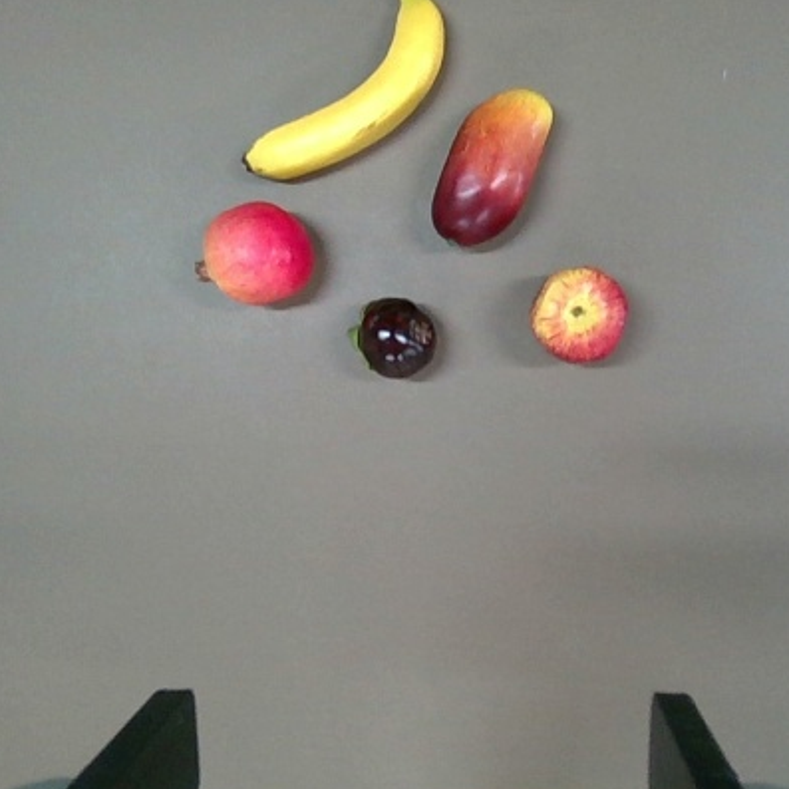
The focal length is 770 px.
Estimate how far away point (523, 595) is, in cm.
64.1
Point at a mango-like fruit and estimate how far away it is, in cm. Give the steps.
Pixel: (497, 146)
Edge pixels: (462, 246), (519, 87)
Size in pixels = √((519 − 462)² + (246 − 87)²) = 169 px
Actual size ≈ 11.9 cm
Depth = focal length × actual size ÷ size in pixels = 770 × 11.9 ÷ 169 = 54.2 cm
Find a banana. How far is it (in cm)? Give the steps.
Pixel: (338, 130)
Edge pixels: (294, 177), (434, 2)
Size in pixels = √((434 − 294)² + (177 − 2)²) = 224 px
Actual size ≈ 16.5 cm
Depth = focal length × actual size ÷ size in pixels = 770 × 16.5 ÷ 224 = 56.7 cm
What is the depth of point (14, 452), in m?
0.65
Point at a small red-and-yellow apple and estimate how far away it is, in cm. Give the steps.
Pixel: (581, 303)
Edge pixels: (558, 357), (601, 272)
Size in pixels = √((601 − 558)² + (357 − 272)²) = 95 px
Actual size ≈ 6.7 cm
Depth = focal length × actual size ÷ size in pixels = 770 × 6.7 ÷ 95 = 54.3 cm
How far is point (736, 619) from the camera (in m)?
0.63
